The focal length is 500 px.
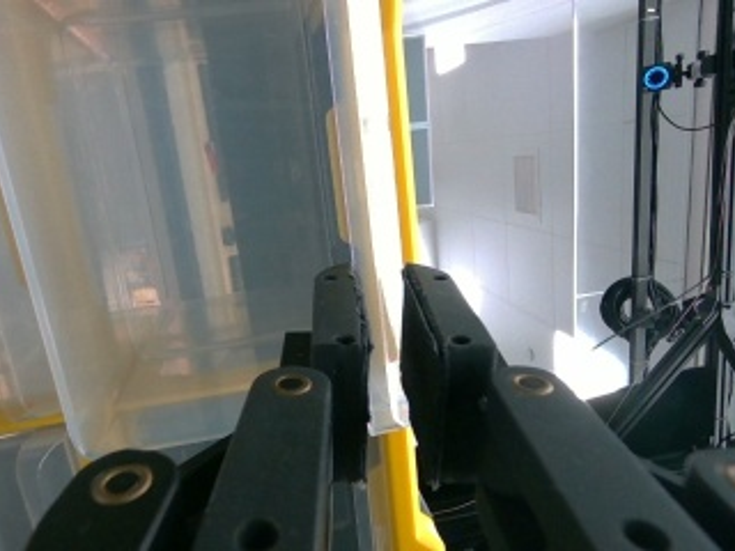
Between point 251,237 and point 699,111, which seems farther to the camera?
point 699,111

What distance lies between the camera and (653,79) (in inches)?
57.46

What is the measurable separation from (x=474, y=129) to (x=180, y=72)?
8.149ft

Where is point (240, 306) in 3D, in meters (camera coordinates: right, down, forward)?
(-0.042, 0.010, 0.161)

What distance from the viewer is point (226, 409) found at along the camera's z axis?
0.470ft

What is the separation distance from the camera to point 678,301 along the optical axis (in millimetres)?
1631

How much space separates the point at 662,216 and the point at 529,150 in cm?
75.1

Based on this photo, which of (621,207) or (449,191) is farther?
(449,191)

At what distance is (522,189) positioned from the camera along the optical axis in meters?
2.343

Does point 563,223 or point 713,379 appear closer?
point 713,379

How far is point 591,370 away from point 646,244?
0.708 meters

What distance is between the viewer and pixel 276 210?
0.158 m

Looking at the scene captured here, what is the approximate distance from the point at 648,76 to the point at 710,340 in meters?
0.768

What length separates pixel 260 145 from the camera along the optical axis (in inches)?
5.94

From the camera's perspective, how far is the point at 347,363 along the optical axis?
0.079 metres

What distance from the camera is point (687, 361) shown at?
146.4 centimetres

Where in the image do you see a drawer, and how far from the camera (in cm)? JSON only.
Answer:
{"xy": [196, 230], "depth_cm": 15.3}

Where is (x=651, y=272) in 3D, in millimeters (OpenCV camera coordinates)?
(945, -12, 1724)
